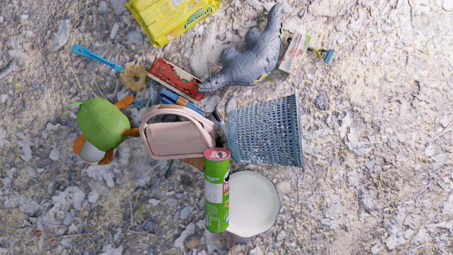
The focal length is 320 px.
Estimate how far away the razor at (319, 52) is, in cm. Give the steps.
Edges: (286, 41), (334, 54)
True size parallel to the image plane ≈ 14.5 cm
Size in pixels = √((334 − 286)² + (54 − 41)²) = 50 px
Distance from the camera = focal length × true size ÷ size in pixels = 320 × 14.5 ÷ 50 = 92.8 cm
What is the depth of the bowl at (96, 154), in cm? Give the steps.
Edges: (82, 146), (115, 154)
True size parallel to the image plane ≈ 10.0 cm
Size in pixels = √((115 − 82)² + (154 − 146)²) = 34 px
Distance from the camera = focal length × true size ÷ size in pixels = 320 × 10.0 ÷ 34 = 94.1 cm
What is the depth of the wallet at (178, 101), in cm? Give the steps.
Edges: (159, 94), (203, 114)
True size parallel to the image plane ≈ 13.9 cm
Size in pixels = √((203 − 159)² + (114 − 94)²) = 48 px
Distance from the camera = focal length × true size ÷ size in pixels = 320 × 13.9 ÷ 48 = 92.7 cm
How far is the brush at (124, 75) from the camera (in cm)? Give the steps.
Edges: (72, 51), (146, 75)
True size parallel to the image plane ≈ 23.3 cm
Size in pixels = √((146 − 72)² + (75 − 51)²) = 78 px
Distance from the camera = focal length × true size ÷ size in pixels = 320 × 23.3 ÷ 78 = 95.6 cm
